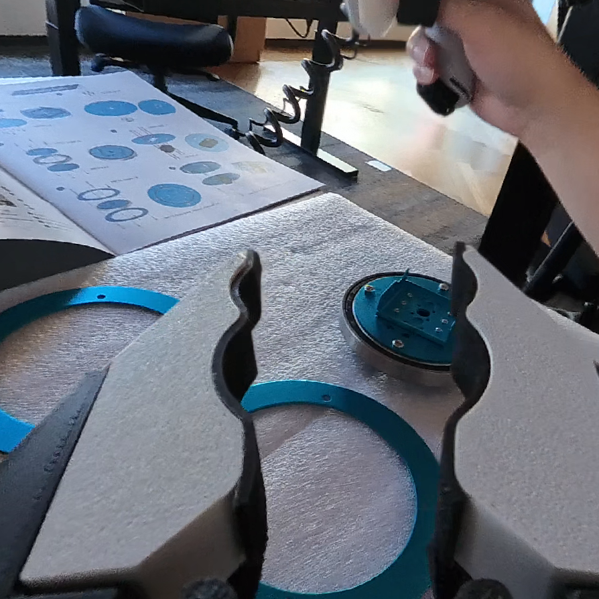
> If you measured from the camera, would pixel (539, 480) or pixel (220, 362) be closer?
pixel (539, 480)
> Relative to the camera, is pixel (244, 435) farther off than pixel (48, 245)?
no
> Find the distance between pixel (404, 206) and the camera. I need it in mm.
2169
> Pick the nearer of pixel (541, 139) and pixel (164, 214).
pixel (541, 139)
